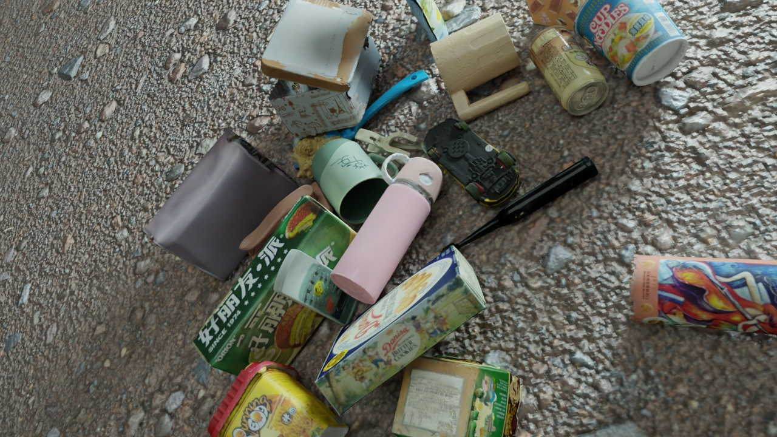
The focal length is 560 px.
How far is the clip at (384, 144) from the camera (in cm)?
81.8
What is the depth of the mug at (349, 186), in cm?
79.5
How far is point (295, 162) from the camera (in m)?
0.895
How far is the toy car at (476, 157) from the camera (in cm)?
73.3
